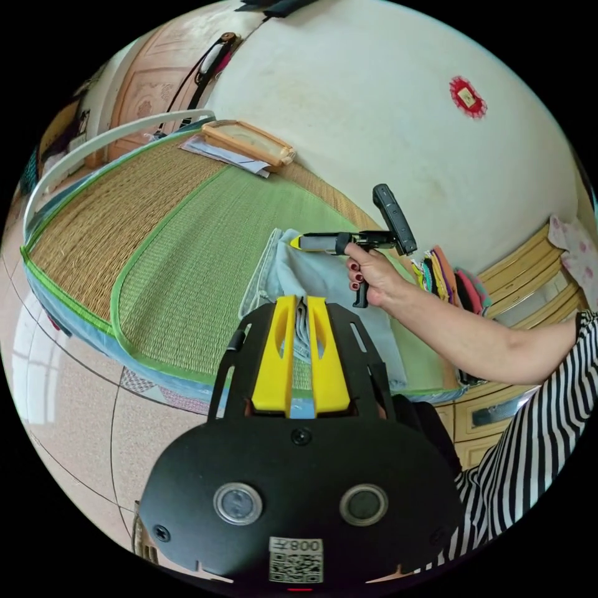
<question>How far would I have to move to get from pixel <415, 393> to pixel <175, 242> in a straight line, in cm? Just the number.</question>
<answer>54.2</answer>
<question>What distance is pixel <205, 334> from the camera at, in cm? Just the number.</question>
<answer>16.9</answer>
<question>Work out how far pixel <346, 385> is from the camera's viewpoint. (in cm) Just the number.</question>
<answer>6.8</answer>
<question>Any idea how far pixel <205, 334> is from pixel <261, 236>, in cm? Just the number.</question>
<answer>19.1</answer>
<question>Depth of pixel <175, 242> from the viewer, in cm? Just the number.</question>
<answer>18.5</answer>
